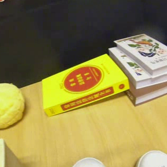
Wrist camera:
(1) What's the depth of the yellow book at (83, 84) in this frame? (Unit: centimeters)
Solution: Estimated at 51.7 centimeters.
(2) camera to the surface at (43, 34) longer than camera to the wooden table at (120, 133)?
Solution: yes
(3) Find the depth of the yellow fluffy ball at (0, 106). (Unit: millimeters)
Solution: Roughly 432 millimeters.
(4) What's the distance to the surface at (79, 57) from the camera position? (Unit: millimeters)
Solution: Looks like 734 millimeters.
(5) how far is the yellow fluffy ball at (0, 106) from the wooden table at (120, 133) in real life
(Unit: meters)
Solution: Roughly 0.336 meters.
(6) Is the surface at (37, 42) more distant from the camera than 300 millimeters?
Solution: yes
